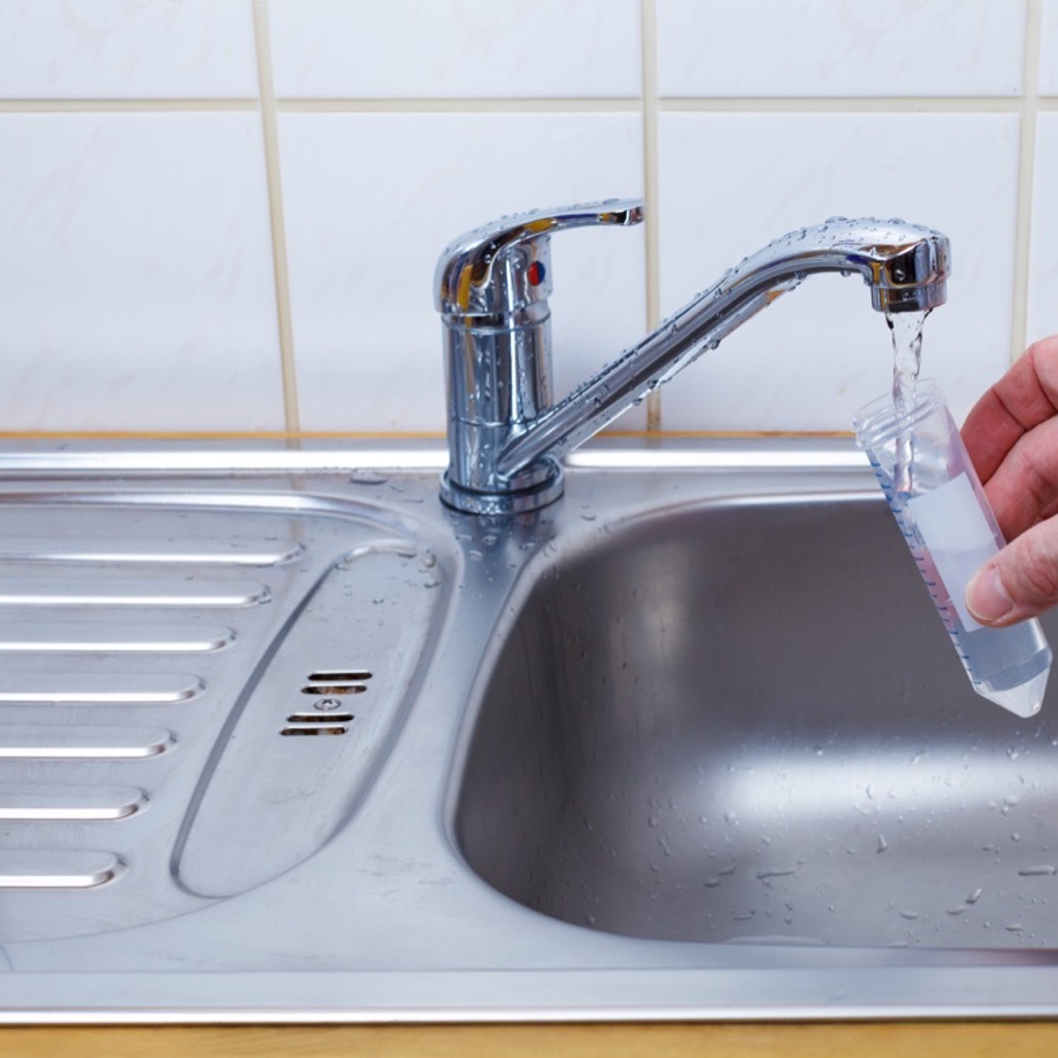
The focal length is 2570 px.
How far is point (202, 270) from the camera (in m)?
1.159
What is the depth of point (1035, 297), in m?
1.164
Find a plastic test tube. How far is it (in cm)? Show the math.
Position in the image: (951, 539)
Opposite edges: (889, 396), (1026, 715)
Apparent size = √((1026 − 889)² + (715 − 396)²) = 347 px
Real size ≈ 12.5 cm
Distance = focal length × real size ÷ apparent size = 2570 × 12.5 ÷ 347 = 92.6 cm
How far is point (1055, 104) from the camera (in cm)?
113.3
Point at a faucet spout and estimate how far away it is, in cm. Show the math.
Position in the image: (696, 330)
Opposite edges: (443, 495), (924, 227)
Apparent size = √((924 − 443)² + (495 − 227)²) = 551 px
Real size ≈ 22.1 cm
Distance = focal length × real size ÷ apparent size = 2570 × 22.1 ÷ 551 = 103.1 cm
